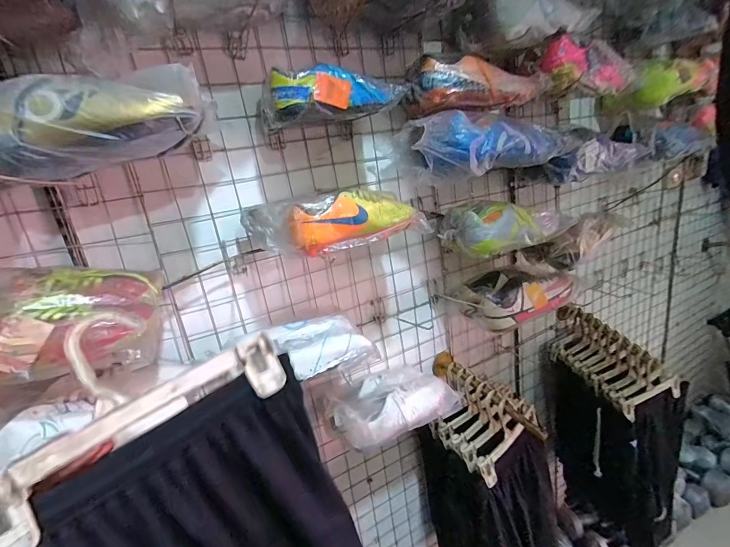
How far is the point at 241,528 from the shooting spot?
0.342 m

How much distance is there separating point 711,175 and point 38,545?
6.557 feet

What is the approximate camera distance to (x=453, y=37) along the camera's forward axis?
0.741 m

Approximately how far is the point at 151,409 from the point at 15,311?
238 millimetres

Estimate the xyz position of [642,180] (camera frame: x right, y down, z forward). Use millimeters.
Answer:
(911, -304, 1164)

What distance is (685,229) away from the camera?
1419mm

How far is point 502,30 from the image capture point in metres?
0.663

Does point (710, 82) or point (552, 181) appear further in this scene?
point (710, 82)

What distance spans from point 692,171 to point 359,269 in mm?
1354

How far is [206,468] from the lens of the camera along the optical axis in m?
0.327

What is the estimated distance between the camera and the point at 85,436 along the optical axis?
11.22 inches

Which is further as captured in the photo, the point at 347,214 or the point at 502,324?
the point at 502,324

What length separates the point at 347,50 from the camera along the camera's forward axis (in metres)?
0.678

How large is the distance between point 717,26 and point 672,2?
233 mm

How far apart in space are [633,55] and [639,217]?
542 mm

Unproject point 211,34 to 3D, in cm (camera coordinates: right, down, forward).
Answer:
(-24.8, -38.5, 57.1)

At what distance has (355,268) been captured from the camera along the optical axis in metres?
0.787

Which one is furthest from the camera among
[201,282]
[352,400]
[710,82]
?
[710,82]

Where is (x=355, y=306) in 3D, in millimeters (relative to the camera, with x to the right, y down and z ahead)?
(-21, 74, 802)

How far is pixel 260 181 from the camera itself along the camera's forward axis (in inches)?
25.90

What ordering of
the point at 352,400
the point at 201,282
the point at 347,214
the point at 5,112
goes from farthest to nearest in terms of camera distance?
the point at 352,400
the point at 201,282
the point at 347,214
the point at 5,112

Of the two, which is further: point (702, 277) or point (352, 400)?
point (702, 277)

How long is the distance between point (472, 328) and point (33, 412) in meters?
0.886
